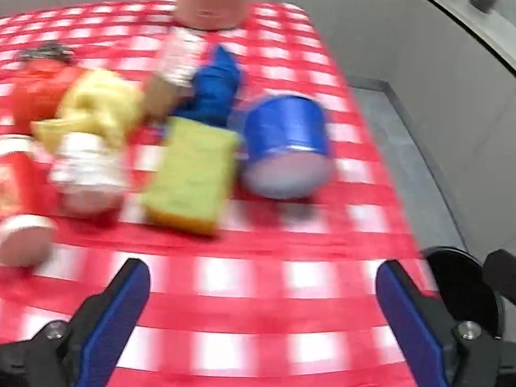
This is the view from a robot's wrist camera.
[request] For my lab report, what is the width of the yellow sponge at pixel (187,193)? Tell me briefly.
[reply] 60 mm wide.
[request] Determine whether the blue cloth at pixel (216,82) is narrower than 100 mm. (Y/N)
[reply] Y.
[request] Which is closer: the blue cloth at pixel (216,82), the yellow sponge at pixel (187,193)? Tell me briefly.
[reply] That's the yellow sponge.
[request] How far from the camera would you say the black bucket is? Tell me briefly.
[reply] 508 mm or so.
